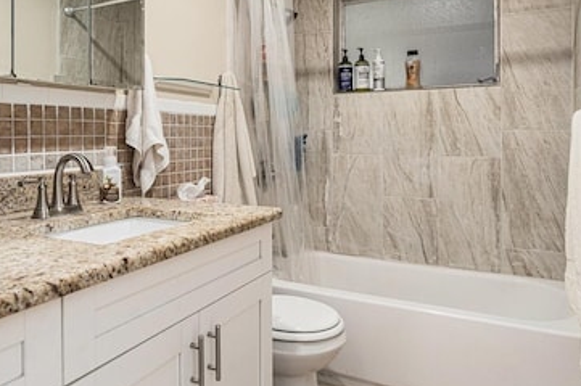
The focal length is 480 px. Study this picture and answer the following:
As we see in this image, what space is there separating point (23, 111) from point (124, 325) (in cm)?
84

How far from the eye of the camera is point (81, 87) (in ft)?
5.28

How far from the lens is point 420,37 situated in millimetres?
2987

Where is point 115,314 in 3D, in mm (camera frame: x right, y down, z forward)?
(-356, 241, 961)

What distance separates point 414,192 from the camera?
297cm

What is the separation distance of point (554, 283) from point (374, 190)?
3.38 feet

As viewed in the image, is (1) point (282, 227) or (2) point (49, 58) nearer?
(2) point (49, 58)

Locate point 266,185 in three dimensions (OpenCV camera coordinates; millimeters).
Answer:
(-137, -46, 2532)

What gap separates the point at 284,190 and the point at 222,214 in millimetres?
1038

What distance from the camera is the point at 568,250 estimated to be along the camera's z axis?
164 cm

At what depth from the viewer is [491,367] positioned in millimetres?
2092

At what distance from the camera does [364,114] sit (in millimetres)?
3035

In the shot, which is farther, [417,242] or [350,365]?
[417,242]

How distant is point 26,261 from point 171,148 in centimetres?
123

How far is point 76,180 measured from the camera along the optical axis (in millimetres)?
1578

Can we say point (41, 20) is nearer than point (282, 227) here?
Yes

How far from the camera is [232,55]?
249cm

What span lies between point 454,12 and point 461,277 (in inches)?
61.3

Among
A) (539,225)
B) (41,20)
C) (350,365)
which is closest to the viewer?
(41,20)

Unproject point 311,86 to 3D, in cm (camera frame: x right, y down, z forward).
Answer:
(13, -73, 319)

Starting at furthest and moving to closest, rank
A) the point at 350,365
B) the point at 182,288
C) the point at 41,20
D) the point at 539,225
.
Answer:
the point at 539,225 > the point at 350,365 > the point at 41,20 > the point at 182,288

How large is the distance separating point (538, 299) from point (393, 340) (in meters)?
0.92

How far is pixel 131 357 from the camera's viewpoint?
1.01m
